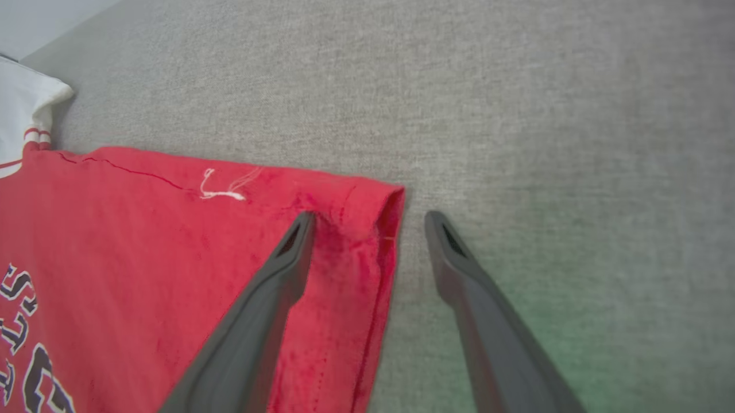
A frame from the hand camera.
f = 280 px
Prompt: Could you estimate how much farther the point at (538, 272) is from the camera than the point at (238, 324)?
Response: 0.023 m.

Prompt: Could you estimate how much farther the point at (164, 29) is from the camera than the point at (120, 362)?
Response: 0.067 m.

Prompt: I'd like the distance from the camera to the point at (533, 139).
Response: Its depth is about 0.096 m.

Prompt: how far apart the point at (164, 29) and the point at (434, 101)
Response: About 0.215 m apart.

